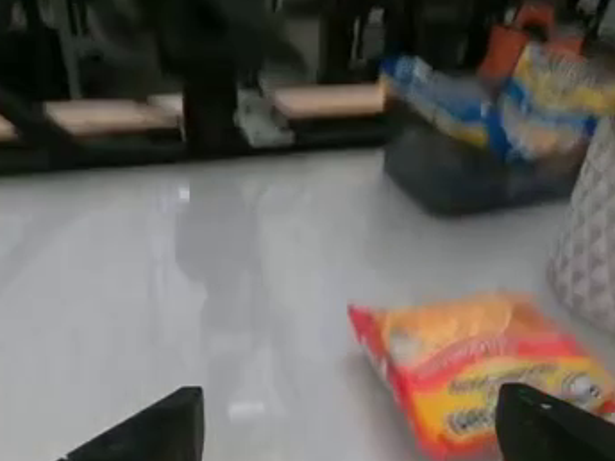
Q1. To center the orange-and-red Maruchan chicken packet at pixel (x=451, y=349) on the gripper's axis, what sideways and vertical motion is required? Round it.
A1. Go 8 centimeters right and 9 centimeters down.

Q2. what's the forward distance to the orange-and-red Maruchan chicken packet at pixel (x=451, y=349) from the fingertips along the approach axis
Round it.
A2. Still 22 centimeters.

